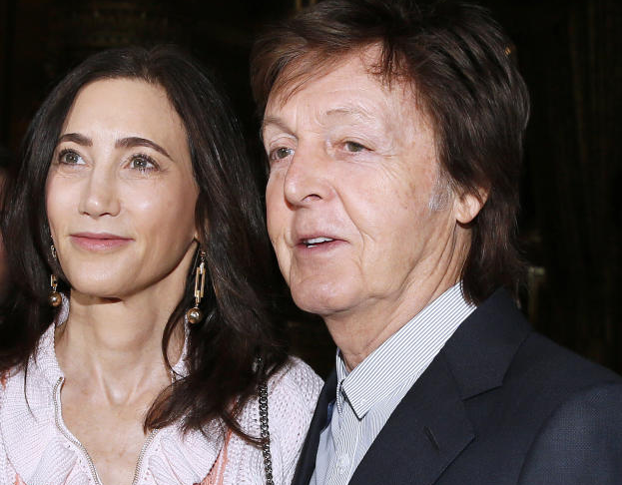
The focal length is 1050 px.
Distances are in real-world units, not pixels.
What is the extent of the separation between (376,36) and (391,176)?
22 centimetres

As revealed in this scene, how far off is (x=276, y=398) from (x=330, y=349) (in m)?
3.18

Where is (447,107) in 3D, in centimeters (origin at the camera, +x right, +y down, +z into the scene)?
(20, -20, 159)

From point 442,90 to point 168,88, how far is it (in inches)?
23.4

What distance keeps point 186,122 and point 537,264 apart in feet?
29.7

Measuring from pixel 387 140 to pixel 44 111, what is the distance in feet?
2.42

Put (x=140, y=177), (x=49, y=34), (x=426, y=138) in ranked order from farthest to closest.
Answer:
(x=49, y=34) → (x=140, y=177) → (x=426, y=138)

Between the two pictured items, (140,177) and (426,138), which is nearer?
(426,138)

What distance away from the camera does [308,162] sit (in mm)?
1627

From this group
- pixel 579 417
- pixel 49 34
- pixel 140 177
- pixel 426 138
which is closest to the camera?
pixel 579 417

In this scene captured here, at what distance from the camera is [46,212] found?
1993 mm

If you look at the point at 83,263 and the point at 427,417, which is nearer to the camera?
the point at 427,417

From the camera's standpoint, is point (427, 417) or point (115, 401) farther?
point (115, 401)

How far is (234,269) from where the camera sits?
2084 millimetres

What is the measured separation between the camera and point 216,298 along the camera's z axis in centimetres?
214

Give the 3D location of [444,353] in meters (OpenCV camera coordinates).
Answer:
(0.19, 0.16, 1.53)

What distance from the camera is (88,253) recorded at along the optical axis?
1840 millimetres

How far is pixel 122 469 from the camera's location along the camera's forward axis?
6.11 feet

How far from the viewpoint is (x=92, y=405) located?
6.34 feet

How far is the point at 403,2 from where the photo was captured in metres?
1.66

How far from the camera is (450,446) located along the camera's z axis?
1.39 metres

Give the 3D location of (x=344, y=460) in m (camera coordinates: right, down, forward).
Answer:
(0.05, 0.34, 1.62)

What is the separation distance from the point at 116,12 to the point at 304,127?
3328 mm
